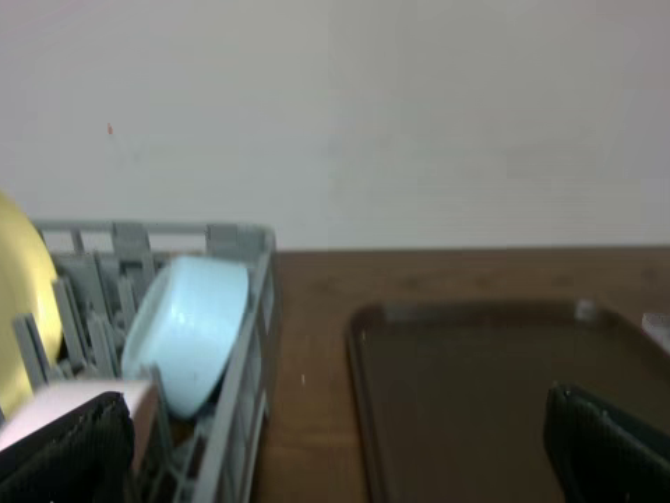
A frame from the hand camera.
Input: Give me the depth of the spot at pixel [88, 193]. No need to be exact.
Output: The spot at pixel [88, 193] sits about 58 cm away.
Input: Compute the depth of the spot at pixel [653, 436] in camera coordinates. No need to be exact.
Output: Somewhere near 7 cm.
Input: depth of the spot at pixel [279, 329]
No need to be exact.
Output: Looks like 46 cm.
Input: what depth is the spot at pixel [662, 309] at
No need to be exact.
Output: Approximately 52 cm.
Input: In this picture, how far from the camera is the spot at pixel [232, 44]? No need to be exact.
Output: It's about 52 cm away.
Input: i need the depth for the spot at pixel [648, 67]
No need to be exact.
Output: 57 cm.
Input: For this image, determine the depth of the spot at pixel [325, 111]. No need to be exact.
Output: 56 cm from the camera.
